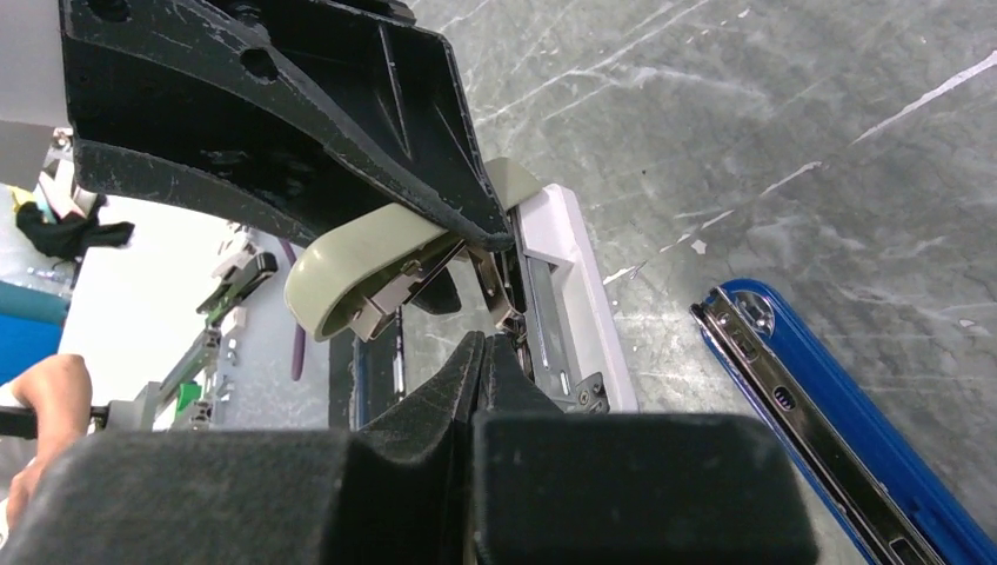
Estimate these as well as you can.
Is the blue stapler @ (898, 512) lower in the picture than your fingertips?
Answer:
yes
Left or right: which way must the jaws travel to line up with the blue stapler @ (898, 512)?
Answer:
right
